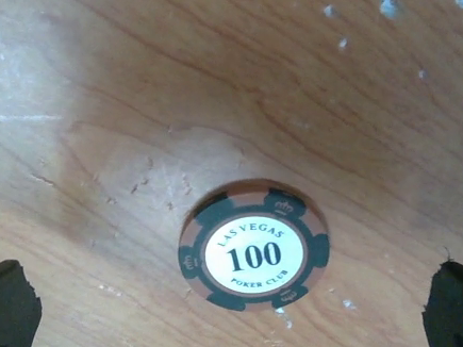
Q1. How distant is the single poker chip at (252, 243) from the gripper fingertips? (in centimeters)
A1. 1.5 cm

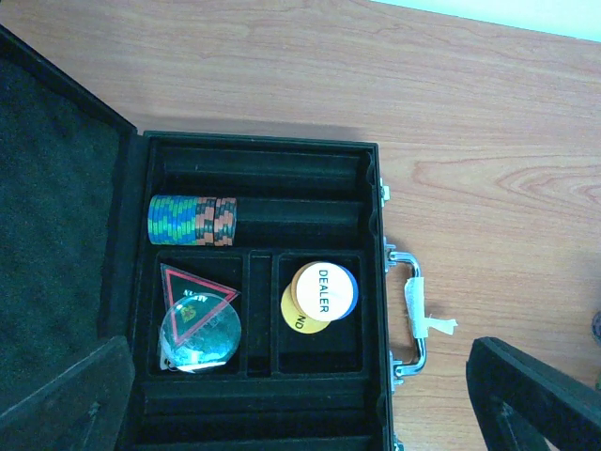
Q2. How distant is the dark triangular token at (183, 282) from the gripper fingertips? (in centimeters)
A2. 22.3 cm

